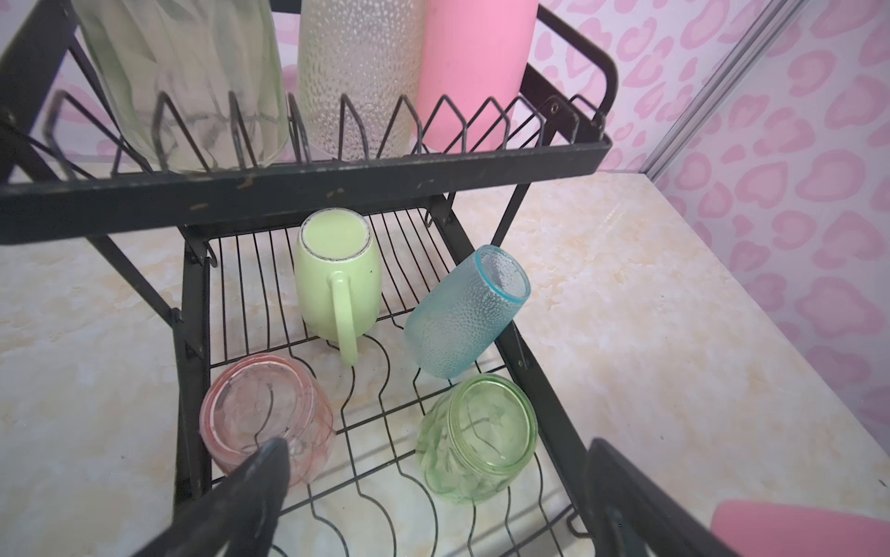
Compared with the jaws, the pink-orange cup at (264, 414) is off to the left.
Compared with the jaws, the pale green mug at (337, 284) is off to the left.
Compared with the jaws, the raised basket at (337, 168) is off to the left.
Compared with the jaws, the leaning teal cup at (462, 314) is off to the right.
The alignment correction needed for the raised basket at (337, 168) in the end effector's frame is 3 cm to the left and 7 cm up.
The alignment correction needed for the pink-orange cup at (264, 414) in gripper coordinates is 10 cm to the left and 7 cm down.
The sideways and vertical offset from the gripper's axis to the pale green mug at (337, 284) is 7 cm to the left and 3 cm down.
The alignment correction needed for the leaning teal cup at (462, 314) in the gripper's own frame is 3 cm to the right and 6 cm down.
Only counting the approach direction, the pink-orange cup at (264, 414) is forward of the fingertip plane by 8 cm.
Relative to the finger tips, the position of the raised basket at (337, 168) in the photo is higher.
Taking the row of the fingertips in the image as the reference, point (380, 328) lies above it.
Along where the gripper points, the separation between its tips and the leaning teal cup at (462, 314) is 16 cm.
